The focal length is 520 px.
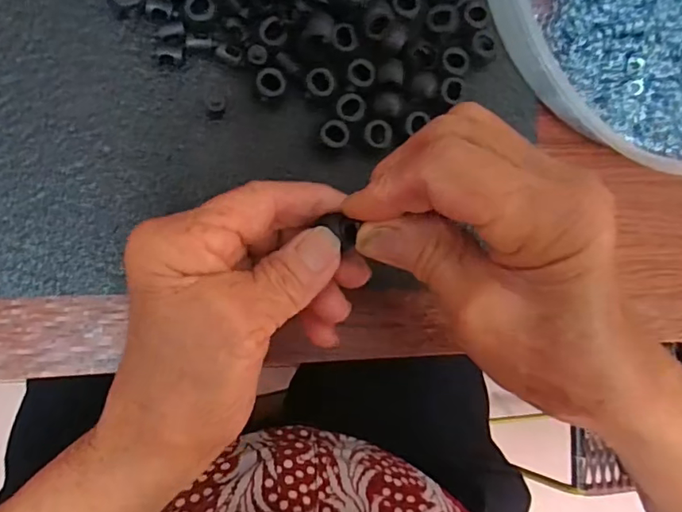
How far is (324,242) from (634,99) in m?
0.186

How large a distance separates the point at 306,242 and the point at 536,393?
0.094 metres

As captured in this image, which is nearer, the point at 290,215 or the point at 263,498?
the point at 290,215

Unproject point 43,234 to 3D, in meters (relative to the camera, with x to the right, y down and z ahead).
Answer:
(-0.135, -0.010, 0.227)

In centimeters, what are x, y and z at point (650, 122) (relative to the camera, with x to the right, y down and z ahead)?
(15.7, -6.8, 27.5)

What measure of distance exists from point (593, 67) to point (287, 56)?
0.519ft

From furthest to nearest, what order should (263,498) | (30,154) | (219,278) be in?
(263,498) > (30,154) > (219,278)

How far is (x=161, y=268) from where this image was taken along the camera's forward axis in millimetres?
165

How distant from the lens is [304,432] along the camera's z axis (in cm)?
34.7

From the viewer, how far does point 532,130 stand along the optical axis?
0.285 meters

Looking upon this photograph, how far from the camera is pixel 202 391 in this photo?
166mm

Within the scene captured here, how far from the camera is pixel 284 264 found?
0.194 meters

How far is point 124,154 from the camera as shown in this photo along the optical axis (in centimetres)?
23.8

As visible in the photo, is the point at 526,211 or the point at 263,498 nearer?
the point at 526,211

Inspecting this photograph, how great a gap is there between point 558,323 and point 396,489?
196mm

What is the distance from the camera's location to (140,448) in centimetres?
16.5

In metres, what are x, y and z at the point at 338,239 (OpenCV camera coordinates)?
(-0.001, -0.006, 0.197)

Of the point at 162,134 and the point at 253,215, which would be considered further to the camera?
the point at 162,134

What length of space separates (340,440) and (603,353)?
224mm

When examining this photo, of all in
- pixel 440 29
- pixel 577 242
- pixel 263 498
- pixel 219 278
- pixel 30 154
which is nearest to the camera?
pixel 577 242

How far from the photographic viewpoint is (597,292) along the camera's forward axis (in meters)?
0.156

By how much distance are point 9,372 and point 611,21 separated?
343 millimetres

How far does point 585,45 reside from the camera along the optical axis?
11.00 inches
